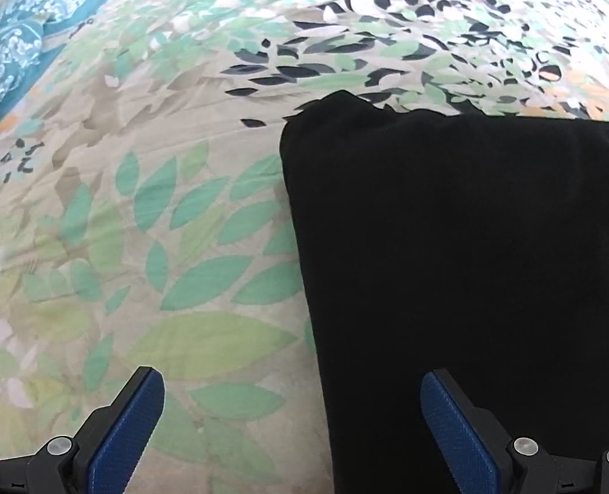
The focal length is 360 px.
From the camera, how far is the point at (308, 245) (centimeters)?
17.6

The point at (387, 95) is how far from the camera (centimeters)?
27.8

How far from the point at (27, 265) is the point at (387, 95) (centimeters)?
32.9

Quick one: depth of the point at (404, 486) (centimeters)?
10.7

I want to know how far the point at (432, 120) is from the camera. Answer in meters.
0.185

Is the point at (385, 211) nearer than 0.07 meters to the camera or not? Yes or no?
No.

